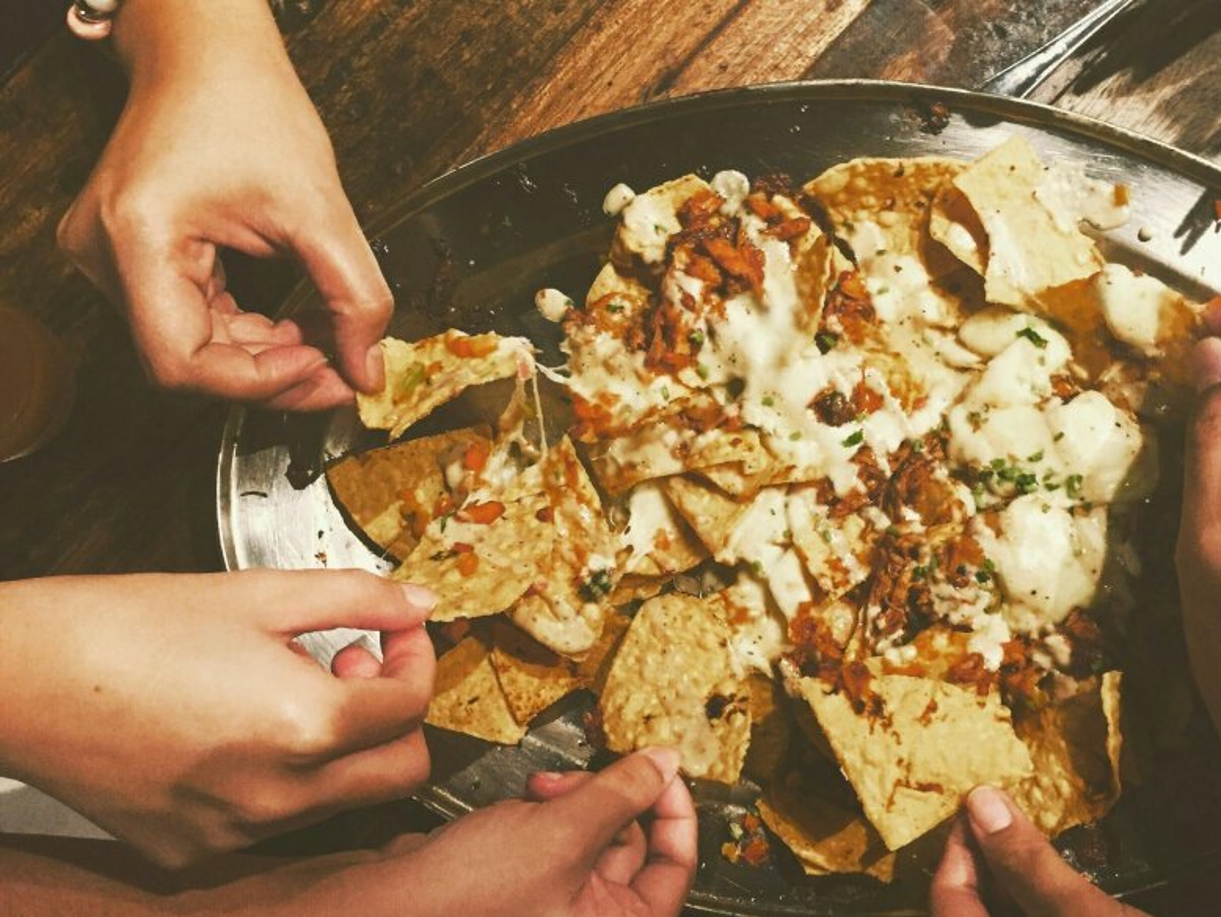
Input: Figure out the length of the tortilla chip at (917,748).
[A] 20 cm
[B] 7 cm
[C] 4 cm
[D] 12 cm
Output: B
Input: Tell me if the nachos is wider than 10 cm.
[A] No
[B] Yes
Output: B
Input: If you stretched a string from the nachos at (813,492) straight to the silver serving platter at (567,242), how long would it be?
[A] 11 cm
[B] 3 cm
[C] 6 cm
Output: A
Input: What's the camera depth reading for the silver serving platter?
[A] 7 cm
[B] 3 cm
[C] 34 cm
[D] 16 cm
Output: C
